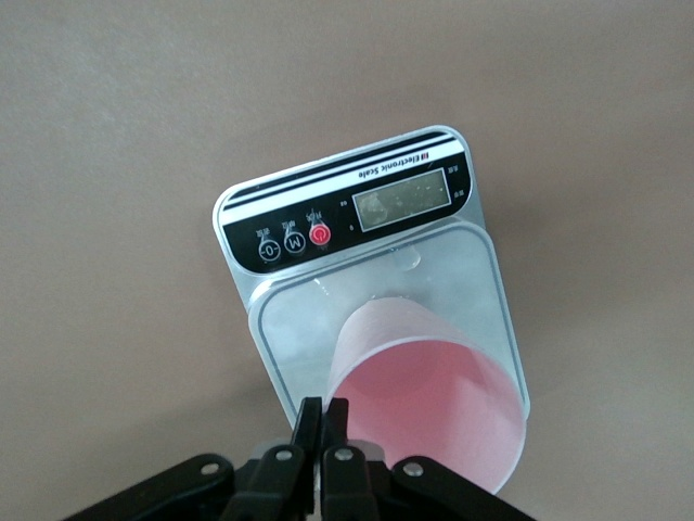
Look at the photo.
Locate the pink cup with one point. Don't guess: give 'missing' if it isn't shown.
(434, 403)
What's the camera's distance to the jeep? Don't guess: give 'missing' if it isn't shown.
missing
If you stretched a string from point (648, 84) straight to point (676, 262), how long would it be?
0.126 m.
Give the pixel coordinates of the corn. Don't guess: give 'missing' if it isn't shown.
missing
